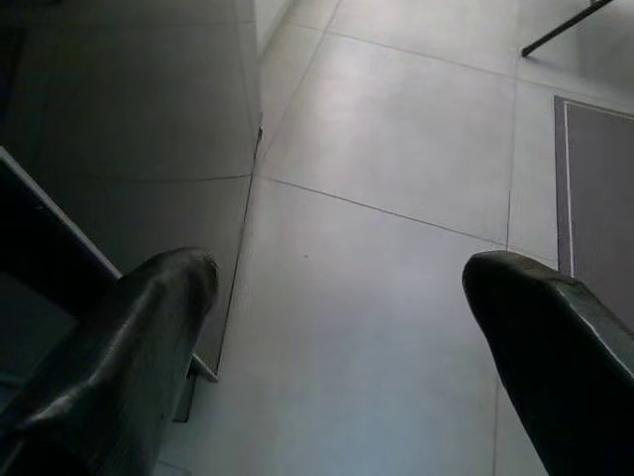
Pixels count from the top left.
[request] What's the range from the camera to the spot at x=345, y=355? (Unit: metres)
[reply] 0.778 metres.
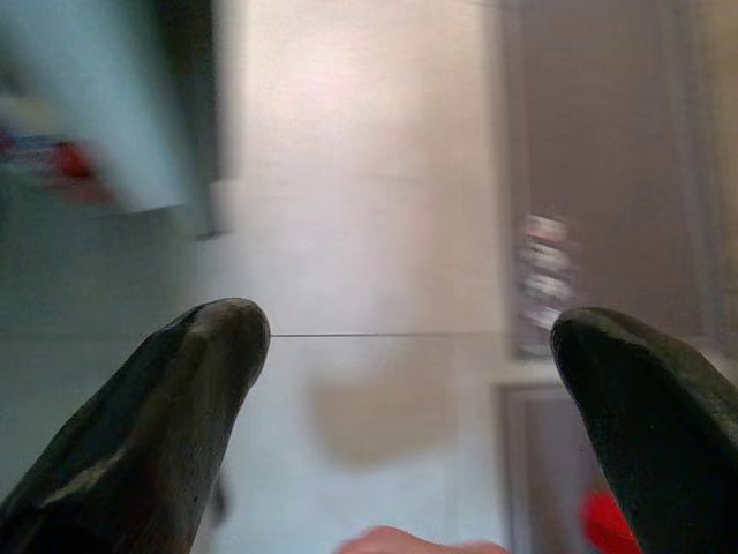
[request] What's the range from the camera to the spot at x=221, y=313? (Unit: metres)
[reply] 0.086 metres.
